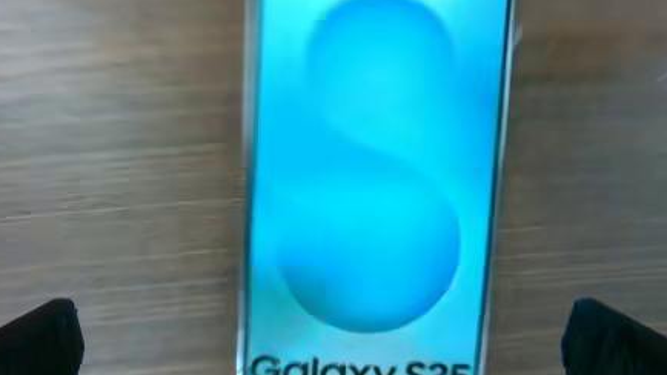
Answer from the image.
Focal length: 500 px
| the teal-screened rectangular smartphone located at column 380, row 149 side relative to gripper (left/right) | right |
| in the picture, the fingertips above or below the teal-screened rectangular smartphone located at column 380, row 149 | below |
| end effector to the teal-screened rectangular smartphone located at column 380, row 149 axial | 5.2 cm |
